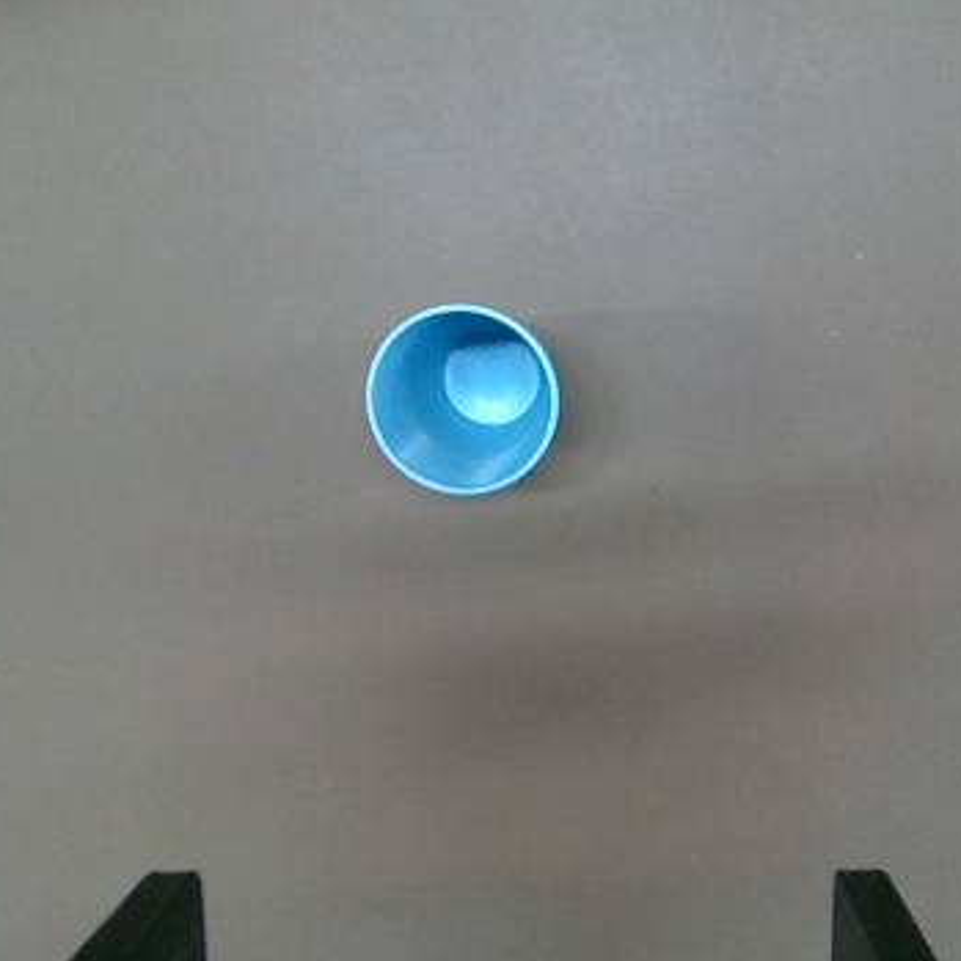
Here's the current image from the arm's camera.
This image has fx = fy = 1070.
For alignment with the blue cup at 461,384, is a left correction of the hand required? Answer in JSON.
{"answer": true}
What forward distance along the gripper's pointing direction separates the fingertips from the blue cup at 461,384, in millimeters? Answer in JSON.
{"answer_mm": 383}
